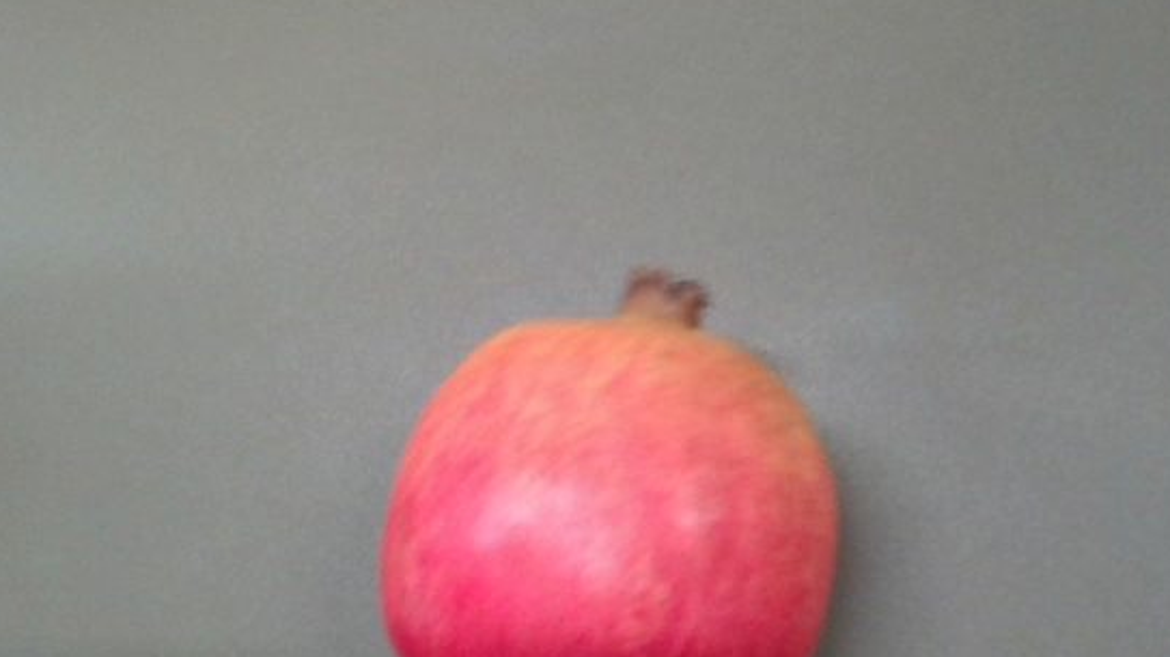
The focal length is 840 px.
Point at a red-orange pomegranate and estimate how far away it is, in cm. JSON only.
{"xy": [608, 554], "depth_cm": 11.9}
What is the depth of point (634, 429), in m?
0.123
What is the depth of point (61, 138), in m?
0.247
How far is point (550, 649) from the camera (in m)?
0.120
